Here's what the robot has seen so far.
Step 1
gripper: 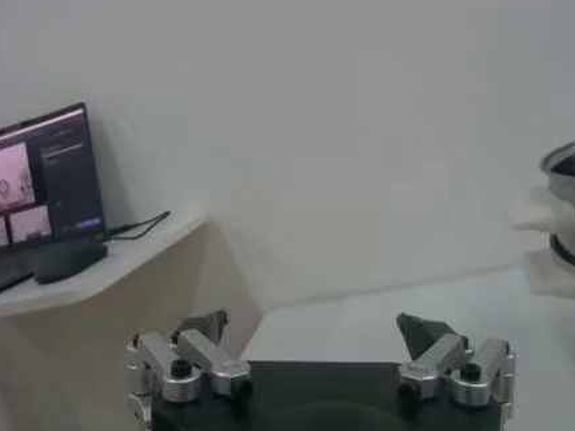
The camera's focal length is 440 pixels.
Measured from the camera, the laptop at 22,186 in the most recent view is 882 millimetres away.
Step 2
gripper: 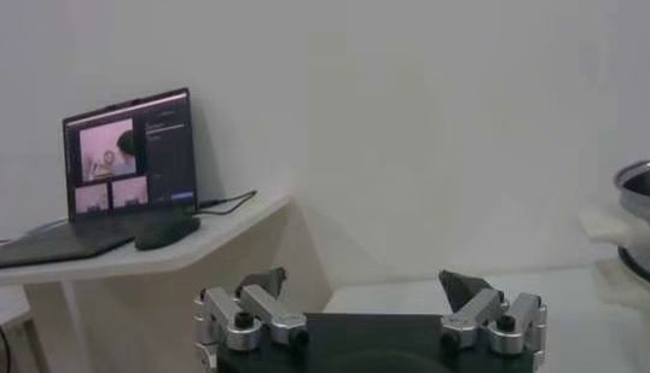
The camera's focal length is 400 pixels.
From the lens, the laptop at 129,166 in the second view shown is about 902 millimetres away.
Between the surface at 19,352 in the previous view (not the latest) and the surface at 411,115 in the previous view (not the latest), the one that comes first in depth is the surface at 411,115 in the previous view (not the latest).
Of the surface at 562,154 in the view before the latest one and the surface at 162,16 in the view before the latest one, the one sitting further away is the surface at 162,16 in the view before the latest one.
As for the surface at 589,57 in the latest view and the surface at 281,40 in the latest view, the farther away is the surface at 281,40 in the latest view.
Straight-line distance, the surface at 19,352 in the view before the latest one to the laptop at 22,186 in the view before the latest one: 395 millimetres.
